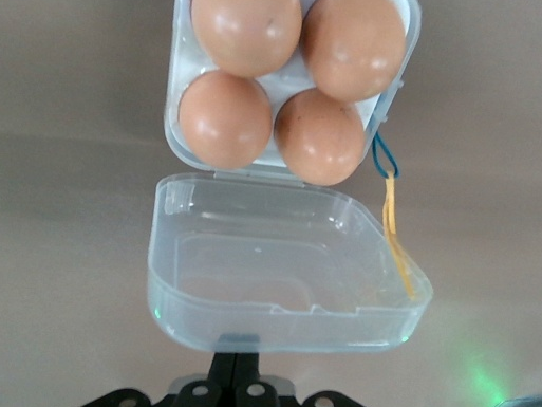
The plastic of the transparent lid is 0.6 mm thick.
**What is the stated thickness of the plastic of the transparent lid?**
0.6 mm

**So how far is the point at column 440, row 259 from the small white four-cell egg box near column 402, row 24, in centimeters? Answer in JSON.**
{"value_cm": 22.8}

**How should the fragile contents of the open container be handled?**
Each egg should be lifted gently, using only light pressure, to avoid cracking its shell.

**At what distance from the camera does the point at column 399, row 65 appear, in centimeters? Answer in JSON.**
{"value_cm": 17.0}

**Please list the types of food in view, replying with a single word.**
Eggs

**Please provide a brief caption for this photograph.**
Brown eggs in an open plastic case

**Need the closer of the small white four-cell egg box near column 402, row 24 and the point at column 501, row 170 to the camera. Answer in JSON.**
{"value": "small white four-cell egg box near column 402, row 24"}

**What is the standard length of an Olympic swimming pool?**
50 metres

